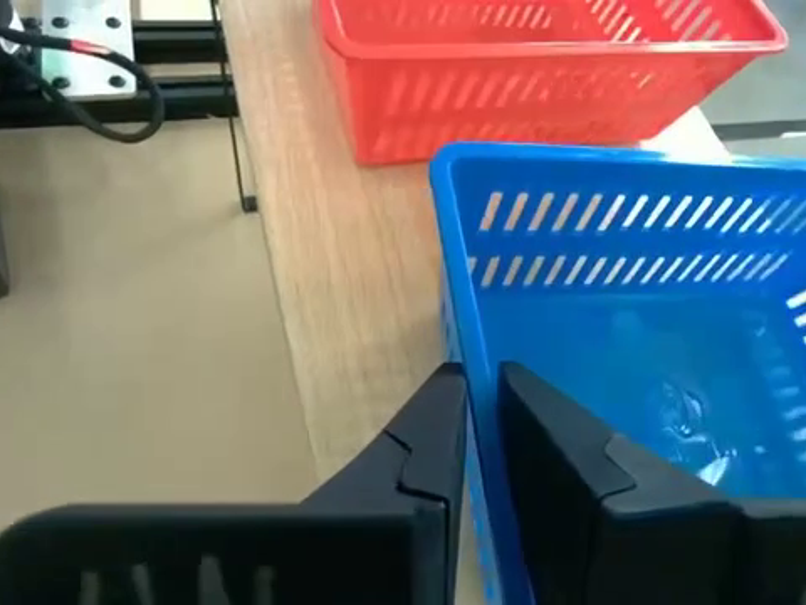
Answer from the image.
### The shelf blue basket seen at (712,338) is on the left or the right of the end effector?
Right.

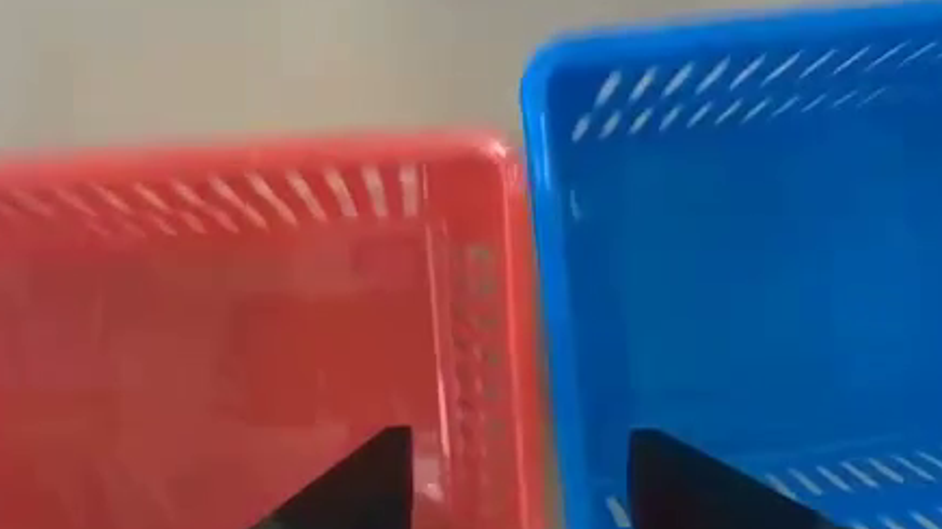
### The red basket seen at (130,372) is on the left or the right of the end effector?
Left.

